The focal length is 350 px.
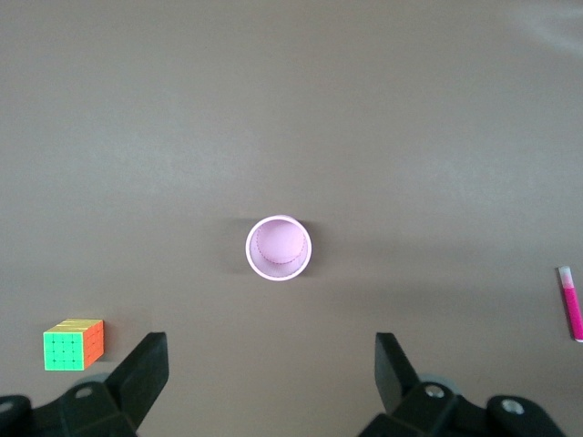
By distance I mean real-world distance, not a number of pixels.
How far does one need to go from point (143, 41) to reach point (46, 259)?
1.274ft

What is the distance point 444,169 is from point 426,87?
13.5 centimetres

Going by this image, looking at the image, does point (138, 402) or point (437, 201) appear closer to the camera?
point (138, 402)

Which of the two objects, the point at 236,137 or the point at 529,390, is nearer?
the point at 236,137

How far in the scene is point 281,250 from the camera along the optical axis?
1.899ft

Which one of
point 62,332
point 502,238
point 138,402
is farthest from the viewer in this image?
point 502,238

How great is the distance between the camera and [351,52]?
560mm

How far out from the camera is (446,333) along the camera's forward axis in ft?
1.957

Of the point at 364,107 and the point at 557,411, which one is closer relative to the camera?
the point at 364,107

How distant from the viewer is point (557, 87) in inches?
22.38

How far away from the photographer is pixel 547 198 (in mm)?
583

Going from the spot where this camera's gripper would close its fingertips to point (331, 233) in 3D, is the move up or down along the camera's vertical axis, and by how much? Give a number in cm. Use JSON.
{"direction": "up", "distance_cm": 4.4}

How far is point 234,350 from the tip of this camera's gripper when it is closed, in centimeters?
46.4

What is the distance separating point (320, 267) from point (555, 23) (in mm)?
541

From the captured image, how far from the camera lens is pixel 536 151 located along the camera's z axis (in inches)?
22.71

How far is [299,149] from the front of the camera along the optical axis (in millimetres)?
571

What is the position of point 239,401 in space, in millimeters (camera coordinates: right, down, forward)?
(-94, 307, 600)

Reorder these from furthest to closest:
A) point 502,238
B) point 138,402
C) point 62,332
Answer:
point 502,238 → point 62,332 → point 138,402

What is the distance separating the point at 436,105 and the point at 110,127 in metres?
0.527

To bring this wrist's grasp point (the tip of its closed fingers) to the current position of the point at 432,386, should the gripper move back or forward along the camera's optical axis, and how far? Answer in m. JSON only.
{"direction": "back", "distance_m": 0.058}

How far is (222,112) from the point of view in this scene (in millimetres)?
565

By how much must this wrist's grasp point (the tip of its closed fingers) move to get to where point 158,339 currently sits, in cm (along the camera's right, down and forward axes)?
(-4.5, -1.5, -2.1)

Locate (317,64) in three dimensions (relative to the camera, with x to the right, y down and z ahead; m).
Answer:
(0.037, -0.252, 0.560)

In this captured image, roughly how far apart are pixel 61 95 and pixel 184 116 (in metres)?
0.199

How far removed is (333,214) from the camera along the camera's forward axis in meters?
0.580

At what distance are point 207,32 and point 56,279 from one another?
474 mm

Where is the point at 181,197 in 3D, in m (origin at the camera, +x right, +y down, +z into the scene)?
(-0.183, -0.041, 0.575)
